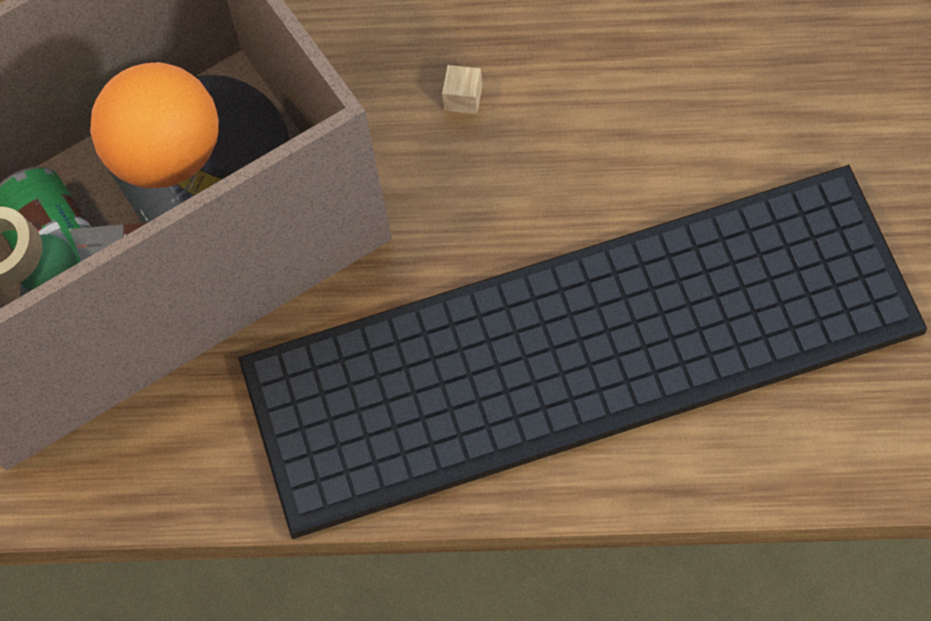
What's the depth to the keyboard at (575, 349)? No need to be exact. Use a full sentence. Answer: The keyboard at (575, 349) sits 4 feet from the camera.
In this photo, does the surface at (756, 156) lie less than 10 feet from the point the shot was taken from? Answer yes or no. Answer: yes
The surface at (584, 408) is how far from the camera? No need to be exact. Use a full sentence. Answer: Looking through the camera, the surface at (584, 408) is about 4 feet away.
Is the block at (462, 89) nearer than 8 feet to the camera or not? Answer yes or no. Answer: yes
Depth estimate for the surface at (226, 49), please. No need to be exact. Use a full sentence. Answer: The photo places the surface at (226, 49) at a depth of 4 feet.
